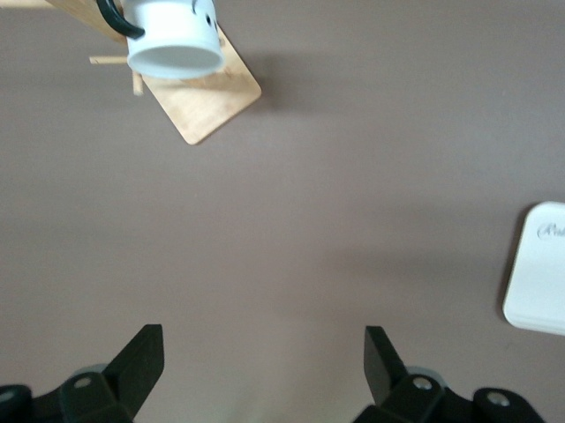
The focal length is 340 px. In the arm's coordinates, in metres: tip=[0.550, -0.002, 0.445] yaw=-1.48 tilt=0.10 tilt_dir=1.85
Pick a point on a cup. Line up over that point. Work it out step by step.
Cup: pixel (173, 39)
Where the gripper would land: (305, 222)
Offset right in the picture ≈ -0.102 m
Offset up in the picture ≈ 0.205 m
Picture right, in the arm's axes = (cos(yaw), sin(yaw)) = (cos(-1.48), sin(-1.48)) = (0.091, -0.996)
Picture up, in the arm's axes = (-sin(yaw), cos(yaw)) = (0.996, 0.091)
Move = offset right × picture right + offset up × picture up = -0.102 × (0.091, -0.996) + 0.205 × (0.996, 0.091) = (0.195, 0.120) m
New position = tip + move = (0.550, -0.002) + (0.195, 0.120) = (0.745, 0.118) m
Length of the move = √(0.195² + 0.120²) = 0.229 m
Lined up already (within 0.02 m)? 0.229 ≥ 0.02, so no
